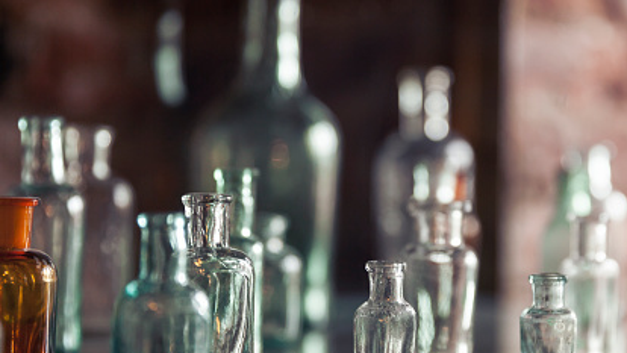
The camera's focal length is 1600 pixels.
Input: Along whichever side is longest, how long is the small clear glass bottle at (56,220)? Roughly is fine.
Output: That's around 13 centimeters.
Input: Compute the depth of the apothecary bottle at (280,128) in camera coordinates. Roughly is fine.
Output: Approximately 97 centimeters.
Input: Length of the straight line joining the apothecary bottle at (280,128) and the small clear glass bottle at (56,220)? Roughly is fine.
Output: Estimated: 17 centimeters.
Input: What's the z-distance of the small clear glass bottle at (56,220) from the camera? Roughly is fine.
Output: The small clear glass bottle at (56,220) sits about 85 centimeters away.
